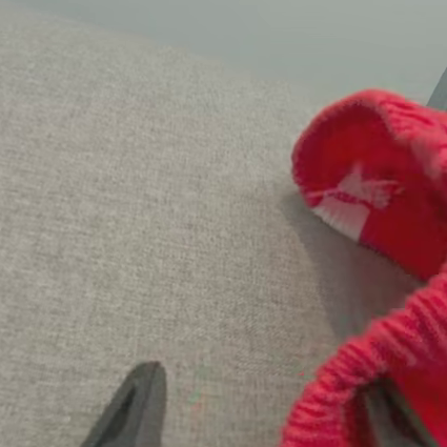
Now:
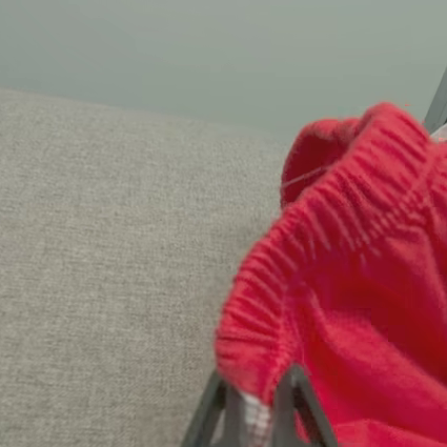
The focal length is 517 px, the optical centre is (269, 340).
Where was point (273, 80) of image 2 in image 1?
[280, 20]
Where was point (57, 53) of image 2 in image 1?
out of view
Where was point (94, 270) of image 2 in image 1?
[5, 198]
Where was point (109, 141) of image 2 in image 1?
[66, 57]
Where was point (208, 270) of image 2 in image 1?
[146, 211]
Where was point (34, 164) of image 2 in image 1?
out of view
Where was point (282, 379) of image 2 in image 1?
moved
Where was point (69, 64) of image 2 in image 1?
out of view
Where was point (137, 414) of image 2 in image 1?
[18, 374]
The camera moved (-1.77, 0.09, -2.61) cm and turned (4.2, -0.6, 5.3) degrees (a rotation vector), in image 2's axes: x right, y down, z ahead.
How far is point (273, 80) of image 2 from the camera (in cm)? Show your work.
Same point in image 1: (280, 20)
Lens distortion: too large to triangulate
Estimated depth ≈ 57.2 cm
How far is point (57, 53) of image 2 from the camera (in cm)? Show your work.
Same point in image 1: out of view, so can't triangulate
Estimated depth ≈ 52.4 cm
